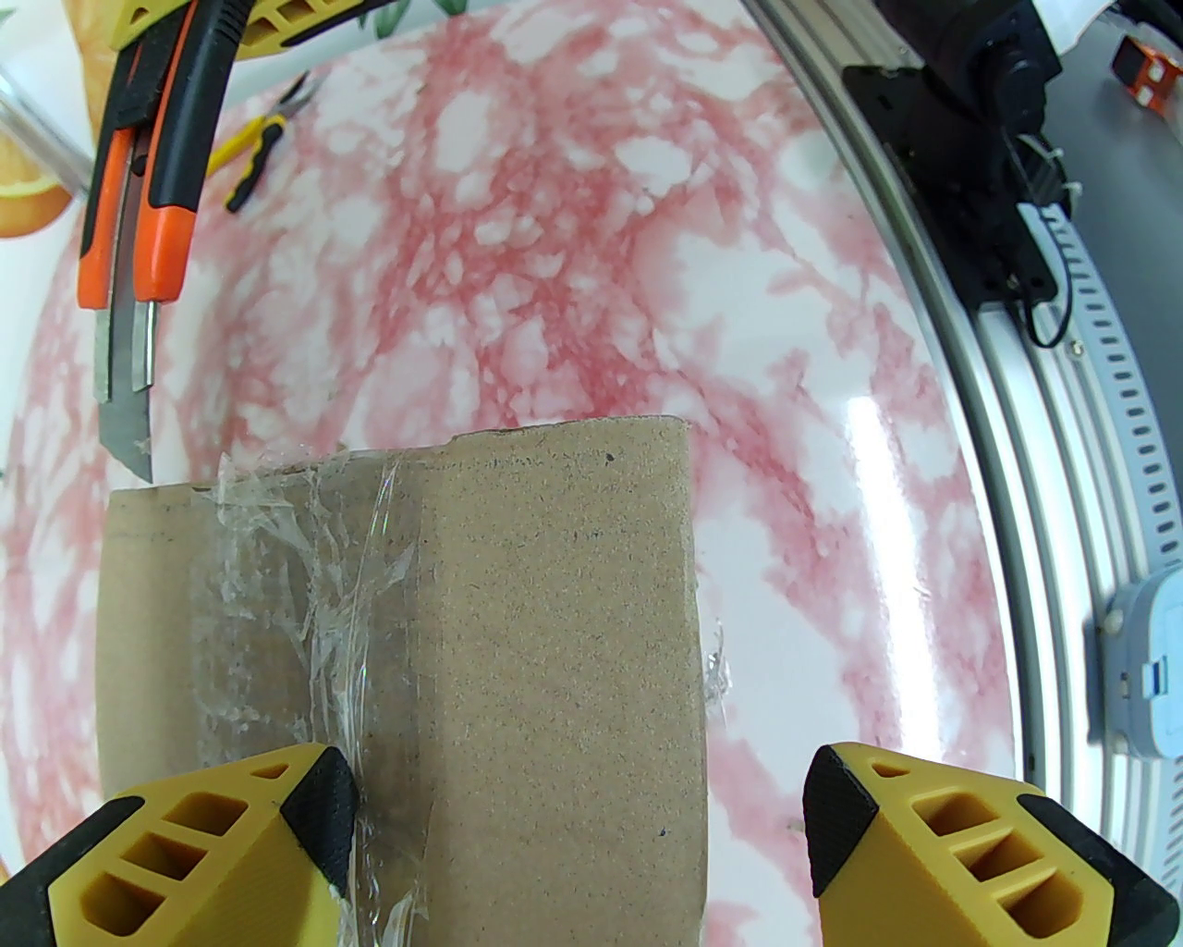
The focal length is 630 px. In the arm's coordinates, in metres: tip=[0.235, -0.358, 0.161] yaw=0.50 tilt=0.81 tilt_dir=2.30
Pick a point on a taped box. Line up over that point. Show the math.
Taped box: pixel (518, 648)
Where the gripper would land: (544, 764)
Error right in the image ≈ -0.003 m
Error up in the image ≈ 0.019 m
Image right, in the arm's axes = (cos(yaw), sin(yaw)) = (cos(0.50), sin(0.50)) = (0.878, 0.479)
Image up, in the arm's axes = (-sin(yaw), cos(yaw)) = (-0.479, 0.878)
Move = error right · image right + error up · image up = -0.003 · (0.878, 0.479) + 0.019 · (-0.479, 0.878) = (-0.012, 0.015) m
Goal = tip + move = (0.235, -0.358) + (-0.012, 0.015) = (0.223, -0.343) m
Length of the move = √((-0.012)² + 0.015²) = 0.019 m
Lined up already (within 0.02 m)? 0.019 < 0.02, so yes
